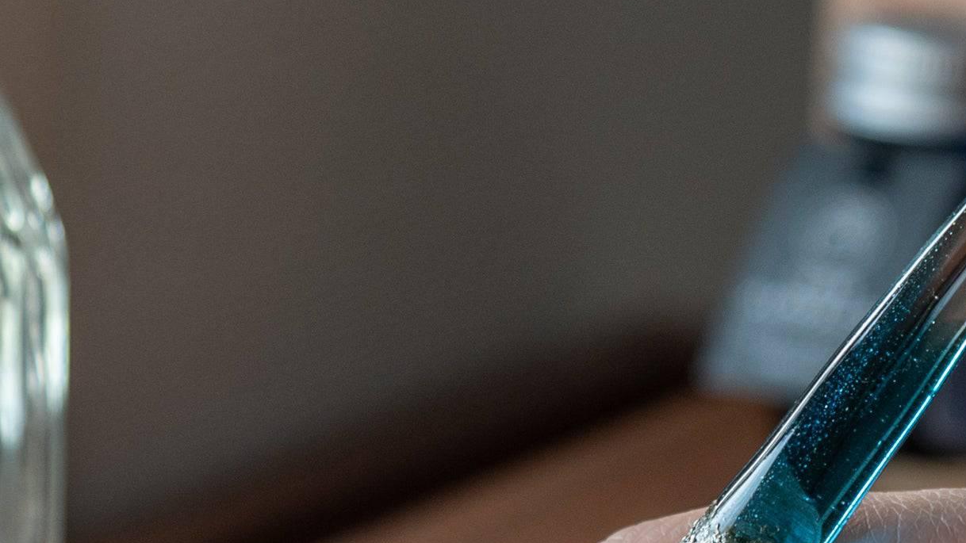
Could you check if the glass dip pen at (760, 529) is closer to the camera than 500 millimetres?

yes

Estimate the distance between the camera and the ink bottle at (880, 224). Give it in mm.

553 millimetres

I'd like to know the distance between pixel (477, 431) and the ink bottle at (880, 224). Give it in mm.

105 millimetres

Which one is less deep in the scene, pixel (425, 237) or pixel (107, 216)?

pixel (107, 216)

